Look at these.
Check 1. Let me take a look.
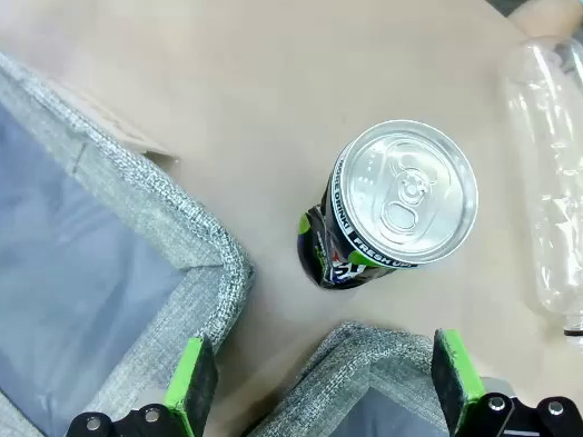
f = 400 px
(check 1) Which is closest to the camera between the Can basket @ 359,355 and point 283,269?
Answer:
Can basket @ 359,355
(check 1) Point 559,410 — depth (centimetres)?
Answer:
8.2
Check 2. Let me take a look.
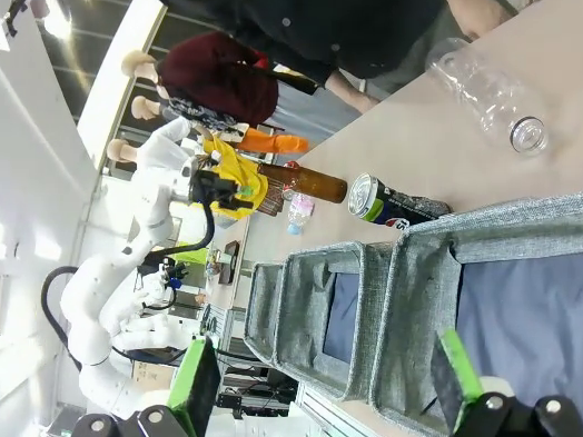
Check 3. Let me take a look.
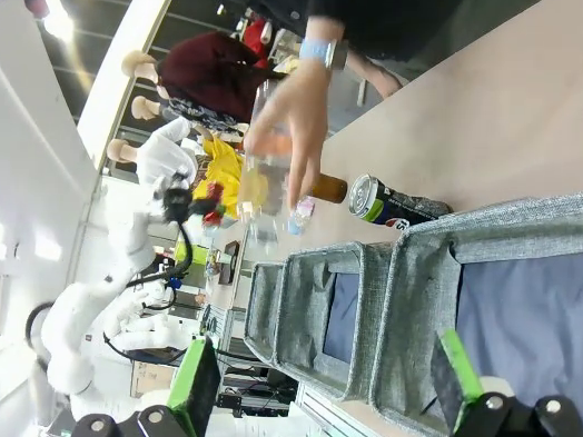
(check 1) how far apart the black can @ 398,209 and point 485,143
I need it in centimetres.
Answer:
19.7
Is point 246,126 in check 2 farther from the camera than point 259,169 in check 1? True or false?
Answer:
True
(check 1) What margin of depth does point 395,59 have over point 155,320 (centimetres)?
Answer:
6.3
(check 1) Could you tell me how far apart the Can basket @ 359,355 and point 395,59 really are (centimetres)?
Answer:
23.0
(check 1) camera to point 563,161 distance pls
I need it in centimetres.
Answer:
29.1
